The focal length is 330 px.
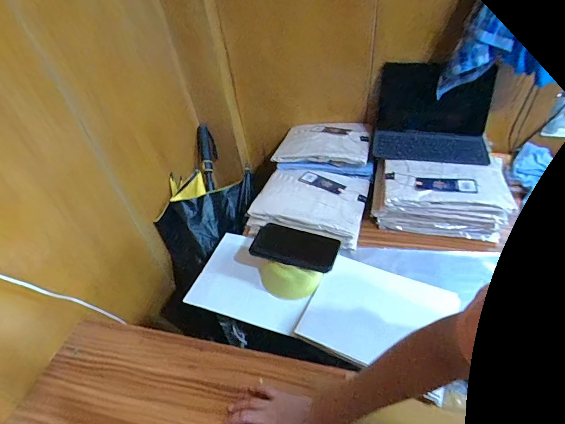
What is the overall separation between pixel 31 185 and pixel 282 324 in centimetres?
51.5

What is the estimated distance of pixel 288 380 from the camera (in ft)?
1.878

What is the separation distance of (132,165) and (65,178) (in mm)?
198

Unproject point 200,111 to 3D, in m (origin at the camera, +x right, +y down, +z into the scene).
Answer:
(-0.255, -0.313, 1.041)

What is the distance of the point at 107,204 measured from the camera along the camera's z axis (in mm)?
770

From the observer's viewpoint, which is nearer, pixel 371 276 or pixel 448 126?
pixel 371 276

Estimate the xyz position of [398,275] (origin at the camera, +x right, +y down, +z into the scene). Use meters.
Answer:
(0.245, 0.133, 0.702)

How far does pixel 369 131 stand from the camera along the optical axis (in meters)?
0.976

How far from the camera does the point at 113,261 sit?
2.614 ft

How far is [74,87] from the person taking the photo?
64.9 centimetres

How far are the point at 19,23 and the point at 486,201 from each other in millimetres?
912

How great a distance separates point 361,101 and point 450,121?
316mm

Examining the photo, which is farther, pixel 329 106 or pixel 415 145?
pixel 329 106

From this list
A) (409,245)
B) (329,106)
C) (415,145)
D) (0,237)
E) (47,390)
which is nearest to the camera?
(0,237)

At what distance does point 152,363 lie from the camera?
61.7 cm

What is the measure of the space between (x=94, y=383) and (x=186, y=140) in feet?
2.300

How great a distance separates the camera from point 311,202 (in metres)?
0.797

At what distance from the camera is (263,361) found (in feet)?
1.971

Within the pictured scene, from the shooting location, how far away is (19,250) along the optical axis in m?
0.566

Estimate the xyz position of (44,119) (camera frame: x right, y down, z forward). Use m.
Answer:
(-0.426, -0.166, 0.595)

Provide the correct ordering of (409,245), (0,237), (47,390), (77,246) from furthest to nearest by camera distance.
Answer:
(409,245) → (77,246) → (47,390) → (0,237)

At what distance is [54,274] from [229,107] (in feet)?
2.178

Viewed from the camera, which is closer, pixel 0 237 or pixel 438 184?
pixel 0 237
